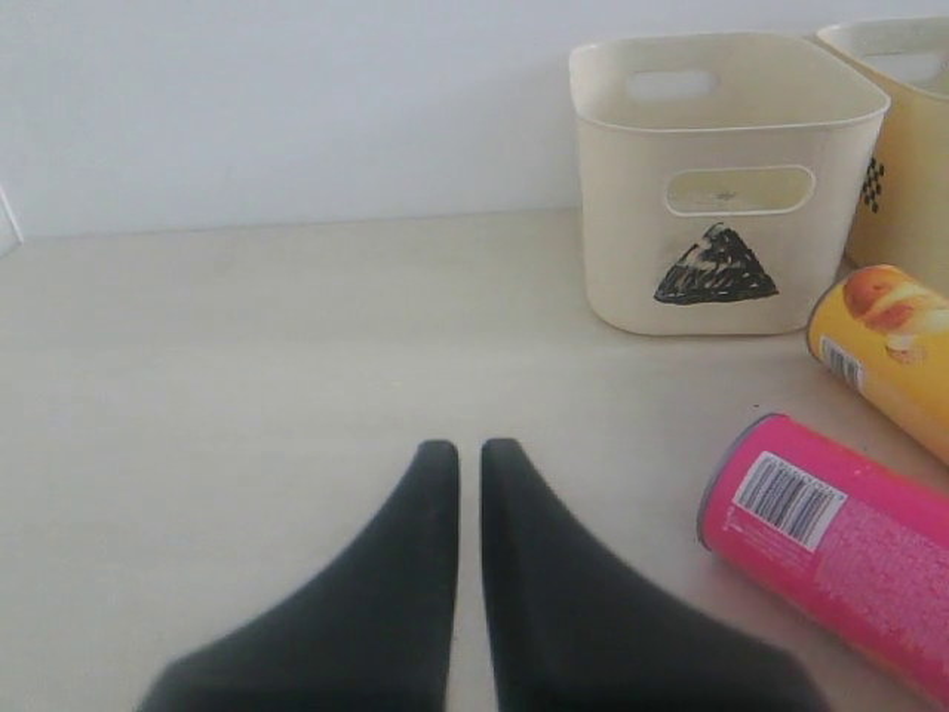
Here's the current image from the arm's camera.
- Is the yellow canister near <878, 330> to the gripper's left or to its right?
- right
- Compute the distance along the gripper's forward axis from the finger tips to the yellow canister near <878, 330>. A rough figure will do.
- roughly 25 cm
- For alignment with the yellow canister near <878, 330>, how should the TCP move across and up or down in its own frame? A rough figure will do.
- 21 cm to the right; 6 cm down
